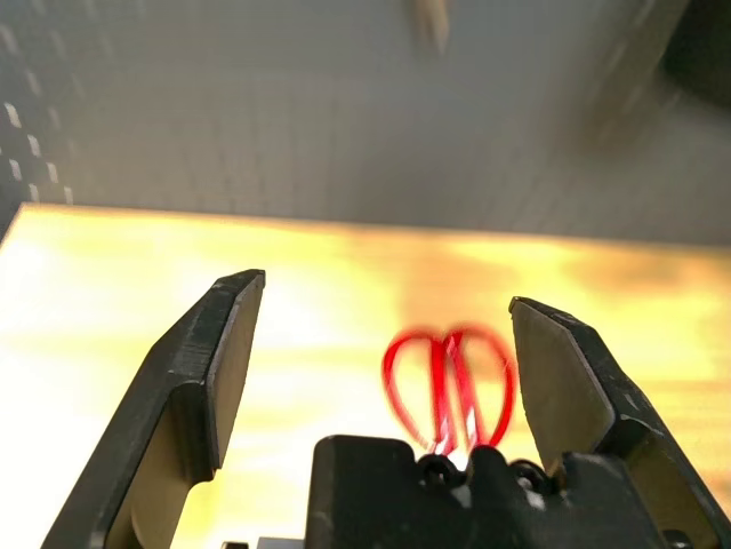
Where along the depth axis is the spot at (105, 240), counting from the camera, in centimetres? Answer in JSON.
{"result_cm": 33}
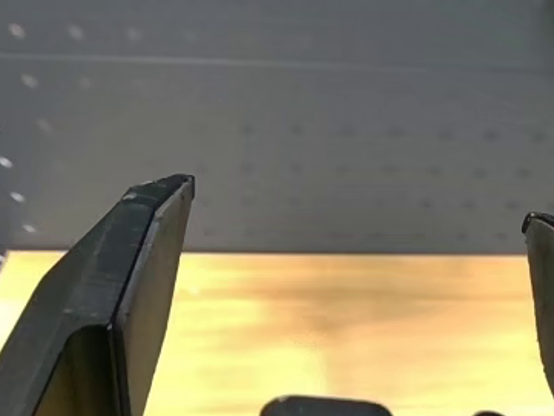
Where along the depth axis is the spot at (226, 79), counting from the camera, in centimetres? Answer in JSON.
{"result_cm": 26}
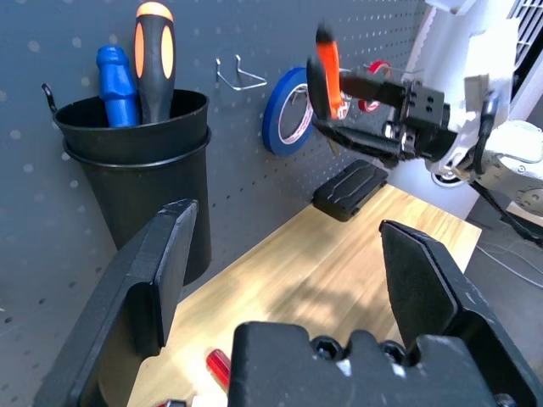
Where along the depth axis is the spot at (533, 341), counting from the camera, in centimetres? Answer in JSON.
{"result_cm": 106}
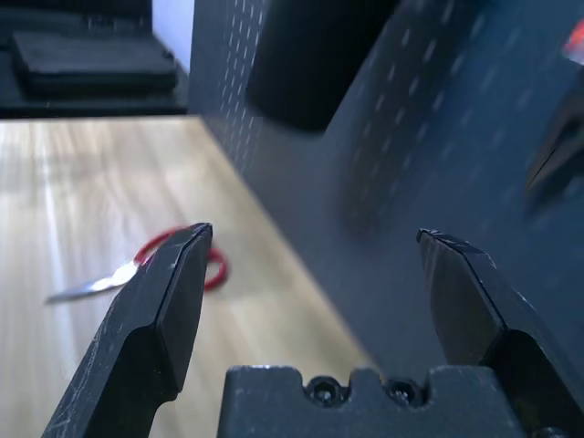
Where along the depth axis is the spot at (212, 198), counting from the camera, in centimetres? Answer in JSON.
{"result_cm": 48}
